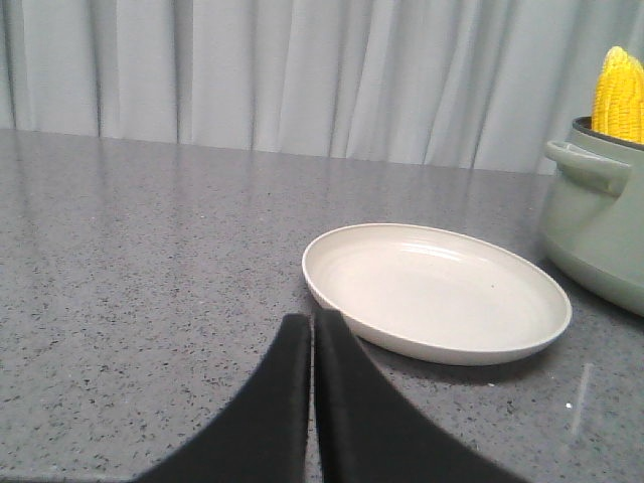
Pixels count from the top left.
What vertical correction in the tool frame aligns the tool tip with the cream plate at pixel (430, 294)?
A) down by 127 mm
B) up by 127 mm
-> A
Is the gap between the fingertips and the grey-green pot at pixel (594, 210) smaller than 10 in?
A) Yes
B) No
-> B
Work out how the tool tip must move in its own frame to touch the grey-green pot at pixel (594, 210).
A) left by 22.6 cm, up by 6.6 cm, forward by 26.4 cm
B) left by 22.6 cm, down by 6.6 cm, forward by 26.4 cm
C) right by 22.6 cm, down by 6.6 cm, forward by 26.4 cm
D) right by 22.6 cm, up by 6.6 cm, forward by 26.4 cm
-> C
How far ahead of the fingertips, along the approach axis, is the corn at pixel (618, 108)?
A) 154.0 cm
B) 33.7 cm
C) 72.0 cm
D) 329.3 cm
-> B
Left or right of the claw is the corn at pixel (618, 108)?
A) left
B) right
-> B
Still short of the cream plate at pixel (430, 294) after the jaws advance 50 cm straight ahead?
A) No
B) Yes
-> A
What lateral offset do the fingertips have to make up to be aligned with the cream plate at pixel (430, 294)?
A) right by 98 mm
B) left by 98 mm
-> A
